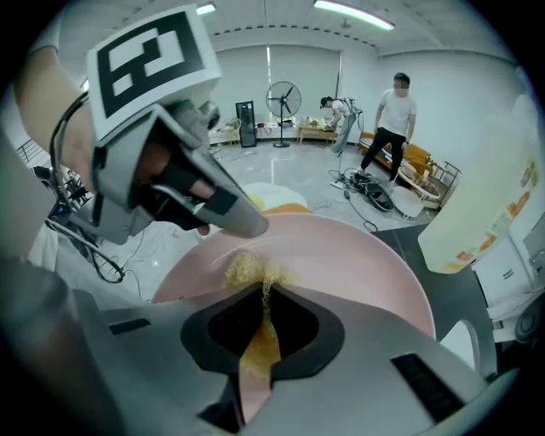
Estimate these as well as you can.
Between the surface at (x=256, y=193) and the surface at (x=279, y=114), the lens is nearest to the surface at (x=256, y=193).
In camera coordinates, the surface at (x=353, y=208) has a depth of 1.27 m.
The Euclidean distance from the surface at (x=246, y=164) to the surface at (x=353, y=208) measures 1.73 m.
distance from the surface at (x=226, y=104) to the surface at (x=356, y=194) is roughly 3.31 m
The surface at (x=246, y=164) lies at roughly 2.05 m from the camera.
